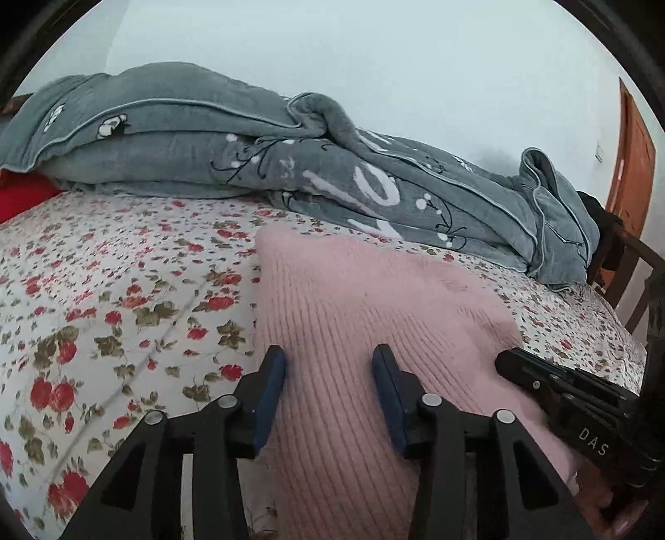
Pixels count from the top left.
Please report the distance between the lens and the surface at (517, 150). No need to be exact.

649 mm

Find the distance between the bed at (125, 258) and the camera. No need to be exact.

200 mm

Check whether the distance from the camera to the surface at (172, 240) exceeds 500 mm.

No

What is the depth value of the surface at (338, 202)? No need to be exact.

426 mm

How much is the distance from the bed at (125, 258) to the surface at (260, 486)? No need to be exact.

243 mm

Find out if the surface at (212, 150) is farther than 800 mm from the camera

No

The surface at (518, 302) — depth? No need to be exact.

342 mm

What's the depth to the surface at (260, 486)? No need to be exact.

83 mm

